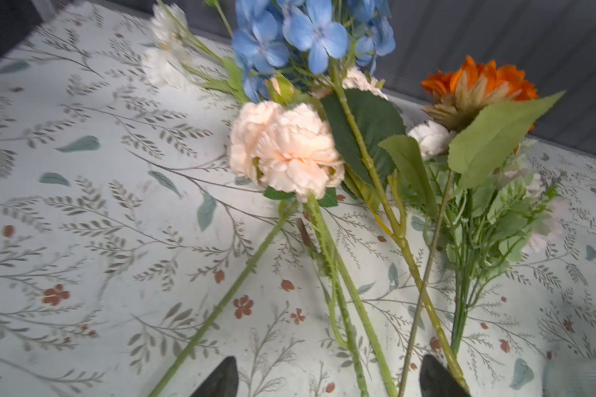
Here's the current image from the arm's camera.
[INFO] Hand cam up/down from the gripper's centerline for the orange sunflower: up
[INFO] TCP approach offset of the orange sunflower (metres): 0.18
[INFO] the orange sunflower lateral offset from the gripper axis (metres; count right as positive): 0.12
